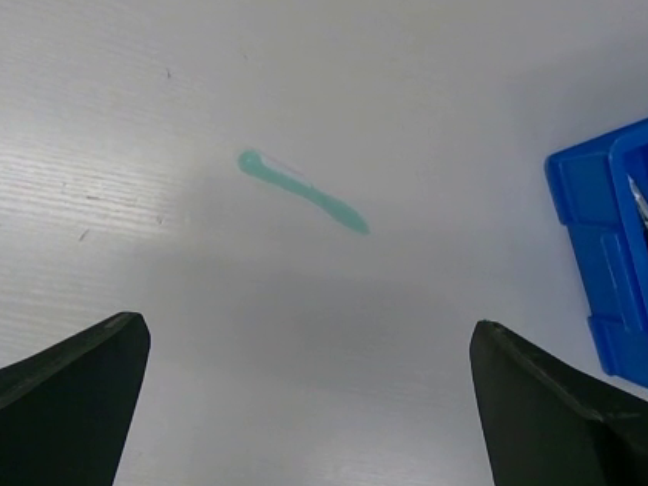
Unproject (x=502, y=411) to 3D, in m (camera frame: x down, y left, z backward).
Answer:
(0.035, -0.037, -0.125)

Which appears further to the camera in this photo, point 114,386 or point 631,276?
point 631,276

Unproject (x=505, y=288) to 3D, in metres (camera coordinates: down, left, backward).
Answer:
(0.035, -0.141, -0.468)

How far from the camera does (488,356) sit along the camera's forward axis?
136 mm

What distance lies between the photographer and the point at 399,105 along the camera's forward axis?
441mm

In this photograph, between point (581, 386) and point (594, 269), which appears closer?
point (581, 386)

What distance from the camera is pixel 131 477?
16.22 inches

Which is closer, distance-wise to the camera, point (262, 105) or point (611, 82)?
point (262, 105)

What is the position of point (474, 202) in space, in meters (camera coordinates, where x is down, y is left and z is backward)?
(-0.031, -0.114, -0.458)

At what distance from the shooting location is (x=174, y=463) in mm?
418

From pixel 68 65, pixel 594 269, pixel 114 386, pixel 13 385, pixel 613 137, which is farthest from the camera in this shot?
pixel 594 269

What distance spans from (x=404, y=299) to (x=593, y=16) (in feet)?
0.876

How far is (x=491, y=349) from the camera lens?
0.133 meters

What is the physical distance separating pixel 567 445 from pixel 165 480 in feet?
1.253

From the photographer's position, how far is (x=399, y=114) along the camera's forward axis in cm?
44.1

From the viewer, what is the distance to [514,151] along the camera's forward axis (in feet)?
1.521

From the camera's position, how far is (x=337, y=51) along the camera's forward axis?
42.9 centimetres

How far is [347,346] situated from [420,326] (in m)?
0.059

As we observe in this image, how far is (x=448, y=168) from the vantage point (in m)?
0.452

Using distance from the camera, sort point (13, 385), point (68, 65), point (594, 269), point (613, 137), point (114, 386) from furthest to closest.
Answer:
point (594, 269) > point (613, 137) > point (68, 65) > point (114, 386) > point (13, 385)

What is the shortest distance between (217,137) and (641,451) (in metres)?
0.372

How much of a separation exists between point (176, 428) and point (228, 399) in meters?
0.041

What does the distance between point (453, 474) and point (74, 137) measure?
369 millimetres
